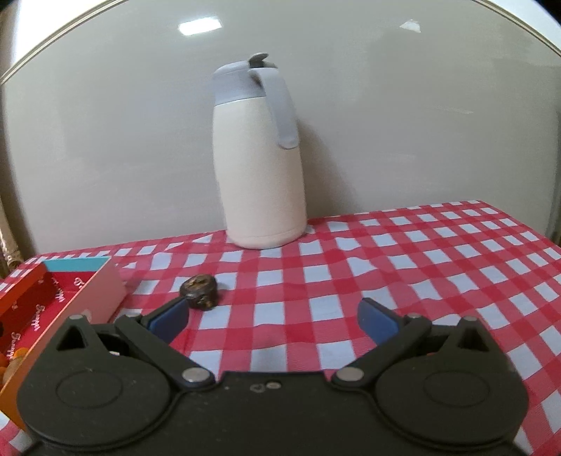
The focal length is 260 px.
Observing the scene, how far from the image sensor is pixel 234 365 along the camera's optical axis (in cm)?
19.5

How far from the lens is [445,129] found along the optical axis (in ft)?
1.409

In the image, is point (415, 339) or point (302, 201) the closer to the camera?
point (415, 339)

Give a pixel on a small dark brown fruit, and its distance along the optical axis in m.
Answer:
(198,287), 0.264 m

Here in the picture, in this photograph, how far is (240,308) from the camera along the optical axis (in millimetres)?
264

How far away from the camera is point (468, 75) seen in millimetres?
374

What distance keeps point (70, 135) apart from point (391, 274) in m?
0.660

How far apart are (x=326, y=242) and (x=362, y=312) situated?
0.250 meters

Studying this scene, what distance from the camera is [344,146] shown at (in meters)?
0.451

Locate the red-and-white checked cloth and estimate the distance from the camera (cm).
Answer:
(403, 267), 28.8 cm

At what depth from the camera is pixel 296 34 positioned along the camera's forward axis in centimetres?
36.4

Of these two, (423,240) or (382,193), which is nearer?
(423,240)

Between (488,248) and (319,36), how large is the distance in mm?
451

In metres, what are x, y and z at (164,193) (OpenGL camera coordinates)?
(-0.216, 0.088, -0.480)

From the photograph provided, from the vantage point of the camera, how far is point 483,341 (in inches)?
2.42

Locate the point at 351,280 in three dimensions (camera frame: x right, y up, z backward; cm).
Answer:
(8.7, -4.7, -28.2)

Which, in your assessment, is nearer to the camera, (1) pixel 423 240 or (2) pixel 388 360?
(2) pixel 388 360

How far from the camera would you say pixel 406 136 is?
17.32 inches

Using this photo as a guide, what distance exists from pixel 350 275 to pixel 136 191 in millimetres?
435
